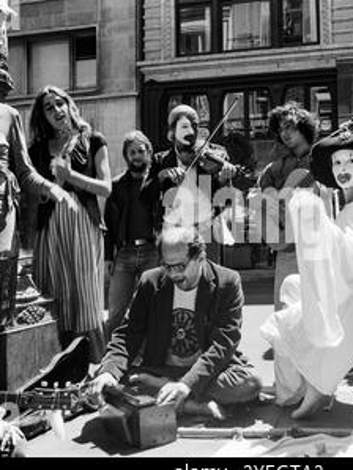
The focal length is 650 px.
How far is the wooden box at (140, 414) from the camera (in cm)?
270.1
